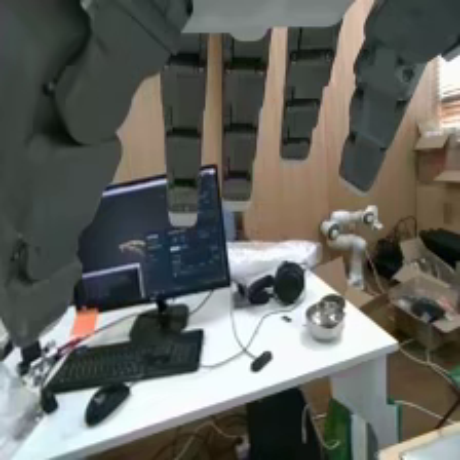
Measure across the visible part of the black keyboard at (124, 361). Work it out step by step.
Physical size ≈ 43.0 cm
Opposite edges: (58, 371), (200, 350)
Apparent size = √((200 − 58)² + (371 − 350)²) = 144 px
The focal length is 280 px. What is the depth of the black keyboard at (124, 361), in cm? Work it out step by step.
Distance from the camera = focal length × physical size ÷ apparent size = 280 × 43.0 ÷ 144 = 83.6 cm
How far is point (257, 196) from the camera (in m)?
2.595
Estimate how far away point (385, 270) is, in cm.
281.1
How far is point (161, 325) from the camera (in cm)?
97.4
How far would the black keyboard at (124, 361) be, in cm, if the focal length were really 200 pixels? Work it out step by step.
Distance from the camera = focal length × physical size ÷ apparent size = 200 × 43.0 ÷ 144 = 59.7 cm
